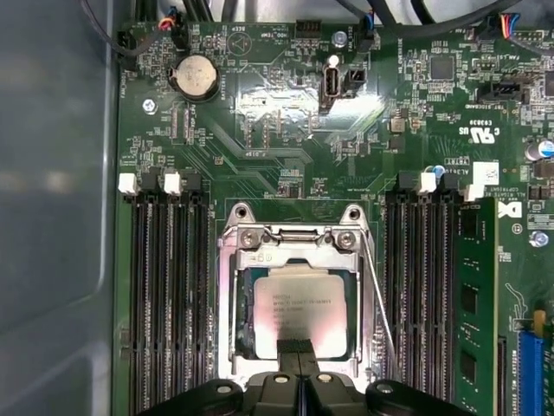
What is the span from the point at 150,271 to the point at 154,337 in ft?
0.105

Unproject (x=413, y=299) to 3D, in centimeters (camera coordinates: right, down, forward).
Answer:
(6.7, 4.3, 16.6)

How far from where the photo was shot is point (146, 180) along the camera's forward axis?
0.498 feet

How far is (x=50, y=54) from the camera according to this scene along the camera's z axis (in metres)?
0.125

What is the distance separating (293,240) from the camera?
0.164m

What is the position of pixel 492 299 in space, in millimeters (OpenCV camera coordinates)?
(88, 36, 138)

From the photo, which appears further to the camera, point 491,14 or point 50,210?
point 491,14

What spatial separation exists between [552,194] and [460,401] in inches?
4.33

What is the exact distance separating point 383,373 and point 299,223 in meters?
0.085

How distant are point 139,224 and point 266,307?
72 millimetres

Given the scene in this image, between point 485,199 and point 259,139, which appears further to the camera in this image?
point 259,139

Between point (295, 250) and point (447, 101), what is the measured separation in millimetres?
106

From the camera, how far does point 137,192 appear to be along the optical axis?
15.6cm

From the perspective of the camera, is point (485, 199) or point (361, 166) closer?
point (485, 199)

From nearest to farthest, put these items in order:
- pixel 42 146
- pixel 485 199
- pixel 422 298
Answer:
1. pixel 42 146
2. pixel 485 199
3. pixel 422 298

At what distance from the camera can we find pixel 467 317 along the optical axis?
15.4 cm

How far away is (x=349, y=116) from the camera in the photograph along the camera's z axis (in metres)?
0.171

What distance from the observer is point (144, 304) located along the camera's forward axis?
0.547ft

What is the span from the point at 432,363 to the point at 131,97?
0.198 meters

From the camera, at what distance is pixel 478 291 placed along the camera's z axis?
14.7 centimetres

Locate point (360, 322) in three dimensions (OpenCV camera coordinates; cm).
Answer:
(4.2, 5.4, 16.7)

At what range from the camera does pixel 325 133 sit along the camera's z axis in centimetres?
17.1

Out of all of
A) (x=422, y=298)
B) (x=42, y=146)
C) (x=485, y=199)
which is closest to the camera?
(x=42, y=146)
